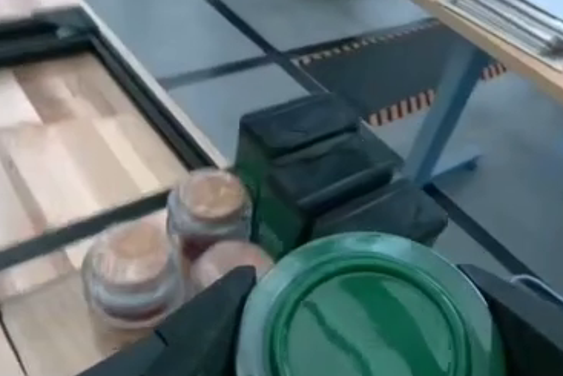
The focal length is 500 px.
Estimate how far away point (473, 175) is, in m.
1.895
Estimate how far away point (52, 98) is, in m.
0.556
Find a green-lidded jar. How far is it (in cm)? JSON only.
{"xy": [368, 361], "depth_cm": 7.9}
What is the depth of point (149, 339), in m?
0.071
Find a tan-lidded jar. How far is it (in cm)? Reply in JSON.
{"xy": [131, 269], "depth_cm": 19.5}
